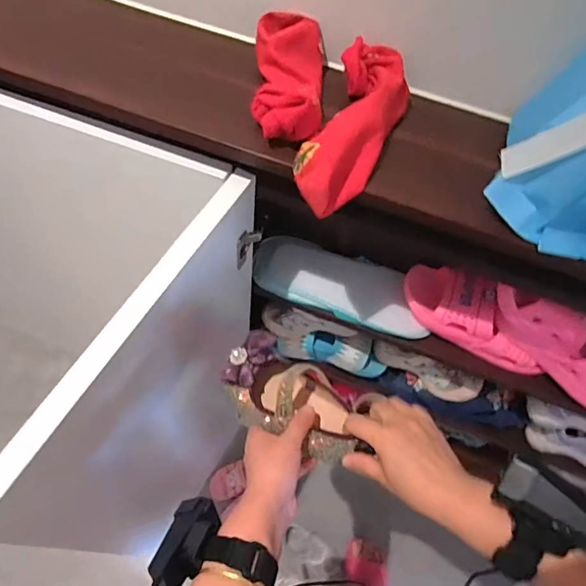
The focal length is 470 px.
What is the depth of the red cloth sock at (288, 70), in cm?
46.5
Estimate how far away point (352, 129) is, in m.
0.428
